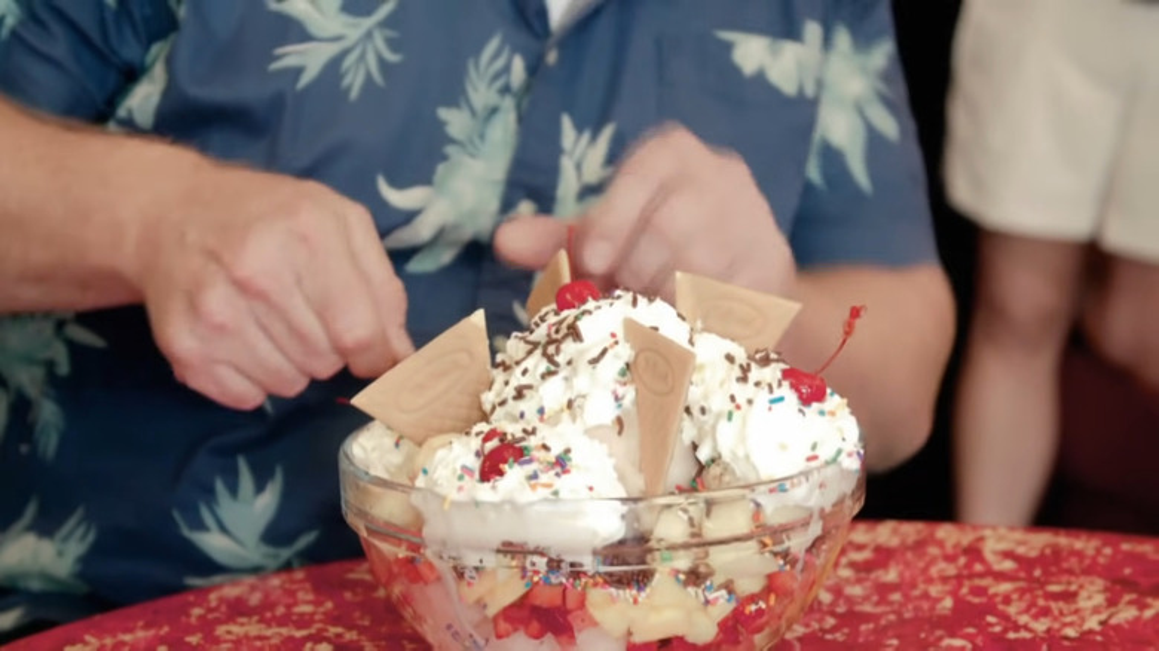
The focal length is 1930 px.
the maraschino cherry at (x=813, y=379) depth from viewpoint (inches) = 27.3
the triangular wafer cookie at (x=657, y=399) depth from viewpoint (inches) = 26.1
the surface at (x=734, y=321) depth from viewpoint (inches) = 29.7
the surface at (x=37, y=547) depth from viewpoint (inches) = 37.2
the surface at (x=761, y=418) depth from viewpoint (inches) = 26.4
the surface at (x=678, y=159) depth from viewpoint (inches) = 31.6
